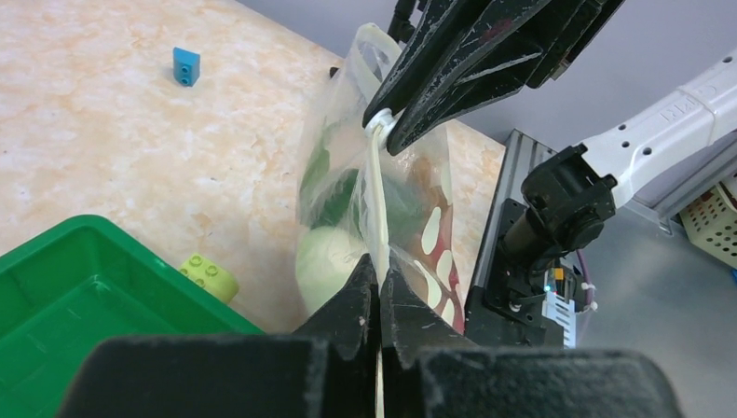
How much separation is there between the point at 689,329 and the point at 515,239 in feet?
0.953

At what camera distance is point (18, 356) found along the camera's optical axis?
275 millimetres

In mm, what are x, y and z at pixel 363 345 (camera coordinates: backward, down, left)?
(-71, 24, 1)

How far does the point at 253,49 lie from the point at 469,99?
541 mm

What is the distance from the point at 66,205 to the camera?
36.3 centimetres

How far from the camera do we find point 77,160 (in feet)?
1.307

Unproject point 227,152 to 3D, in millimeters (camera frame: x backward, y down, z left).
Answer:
(-468, -65, 162)

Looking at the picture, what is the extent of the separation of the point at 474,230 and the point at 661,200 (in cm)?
41.9

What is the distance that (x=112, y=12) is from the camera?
1.890 feet

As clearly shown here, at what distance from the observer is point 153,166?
422 mm

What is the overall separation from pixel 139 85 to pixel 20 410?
0.370 metres

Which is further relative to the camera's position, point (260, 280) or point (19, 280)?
point (260, 280)

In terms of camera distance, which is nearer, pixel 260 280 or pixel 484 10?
pixel 484 10

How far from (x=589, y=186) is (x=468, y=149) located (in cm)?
27.4

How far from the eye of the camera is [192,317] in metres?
0.295

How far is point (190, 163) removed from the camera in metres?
0.441

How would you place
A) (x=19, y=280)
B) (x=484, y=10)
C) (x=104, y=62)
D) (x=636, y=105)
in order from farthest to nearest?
(x=636, y=105) → (x=104, y=62) → (x=19, y=280) → (x=484, y=10)

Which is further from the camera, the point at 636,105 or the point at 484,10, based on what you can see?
the point at 636,105

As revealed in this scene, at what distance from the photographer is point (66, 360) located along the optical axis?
283mm

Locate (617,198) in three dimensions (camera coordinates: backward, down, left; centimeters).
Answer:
(-38.6, -1.0, -24.4)

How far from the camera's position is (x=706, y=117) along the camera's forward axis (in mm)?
354

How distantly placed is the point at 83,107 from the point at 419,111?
0.445m

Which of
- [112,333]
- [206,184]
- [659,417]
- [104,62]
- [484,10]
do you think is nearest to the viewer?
[659,417]
